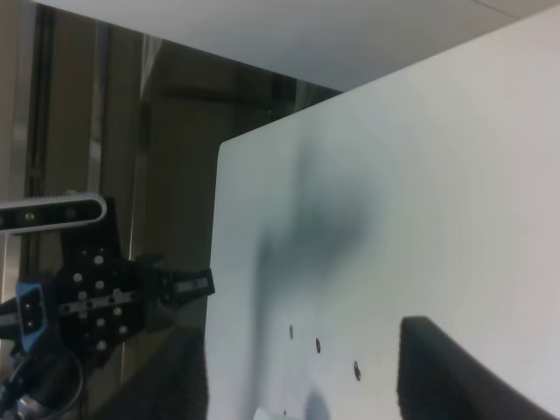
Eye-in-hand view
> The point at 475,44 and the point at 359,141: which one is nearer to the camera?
point at 475,44
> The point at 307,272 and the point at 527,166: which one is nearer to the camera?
point at 527,166
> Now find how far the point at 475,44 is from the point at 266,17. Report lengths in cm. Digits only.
21.9
